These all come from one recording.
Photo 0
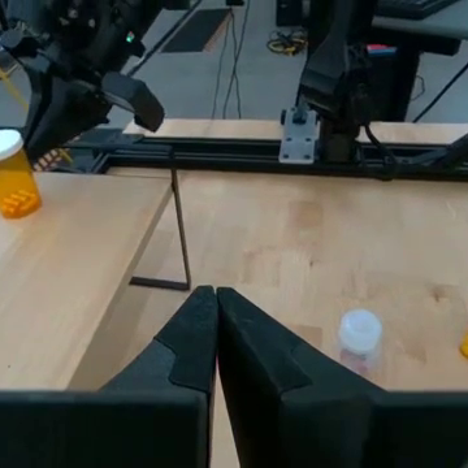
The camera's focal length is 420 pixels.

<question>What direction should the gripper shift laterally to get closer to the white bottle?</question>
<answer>right</answer>
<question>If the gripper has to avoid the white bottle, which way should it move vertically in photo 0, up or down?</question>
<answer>up</answer>
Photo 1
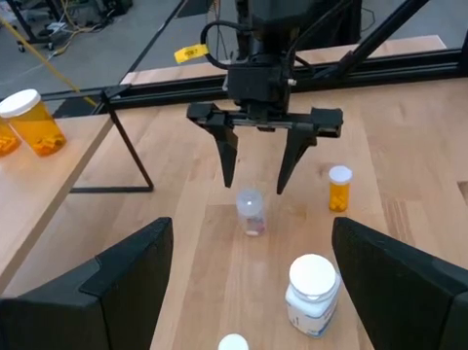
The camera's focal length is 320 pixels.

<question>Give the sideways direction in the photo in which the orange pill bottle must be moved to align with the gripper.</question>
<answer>right</answer>
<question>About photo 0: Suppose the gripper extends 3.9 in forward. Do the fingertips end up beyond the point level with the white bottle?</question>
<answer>no</answer>
